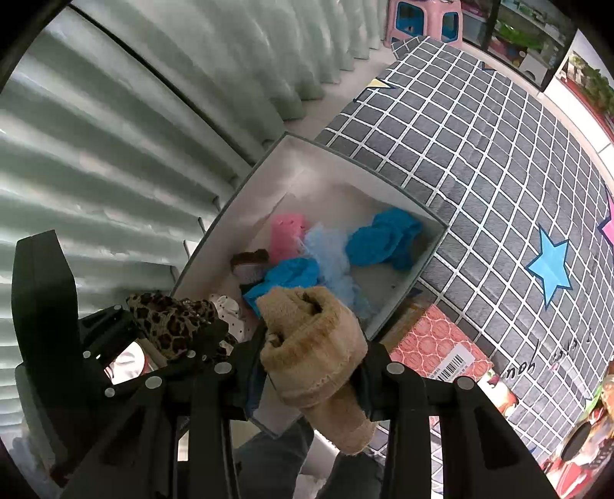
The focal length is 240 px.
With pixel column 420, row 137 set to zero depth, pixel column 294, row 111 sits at 592 mm.
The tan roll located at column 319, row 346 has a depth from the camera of 74 mm.
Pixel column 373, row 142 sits 311 mm from the camera.
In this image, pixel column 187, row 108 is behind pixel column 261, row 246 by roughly 183 mm.
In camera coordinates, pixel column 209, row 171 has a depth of 785 mm.
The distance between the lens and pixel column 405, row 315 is 181 mm.
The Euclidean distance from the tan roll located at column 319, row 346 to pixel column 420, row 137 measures 352 mm.
